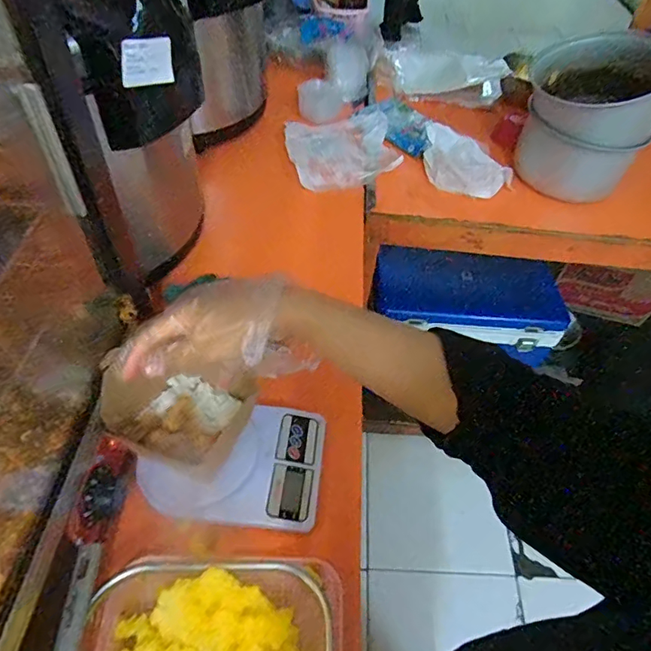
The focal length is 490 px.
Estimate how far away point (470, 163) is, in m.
0.93
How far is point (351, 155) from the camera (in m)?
0.96
